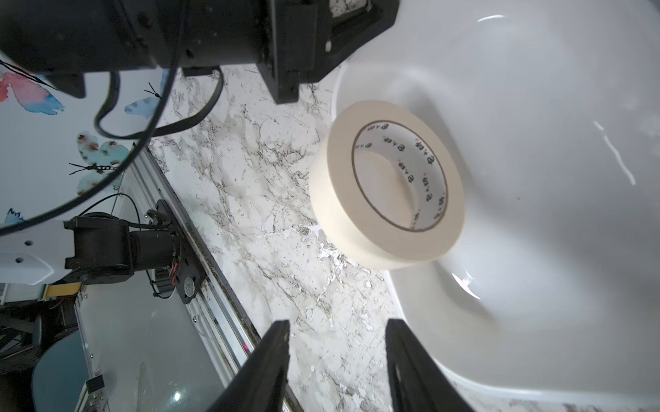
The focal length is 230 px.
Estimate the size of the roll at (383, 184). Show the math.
Physical size ≈ 9.9 cm
Opposite edges: (363, 101), (404, 266)
Size in pixels = sqrt((404 - 363)^2 + (266 - 101)^2) = 170 px
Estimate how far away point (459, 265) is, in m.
0.200
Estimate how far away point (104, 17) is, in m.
0.090
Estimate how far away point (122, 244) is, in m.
0.336
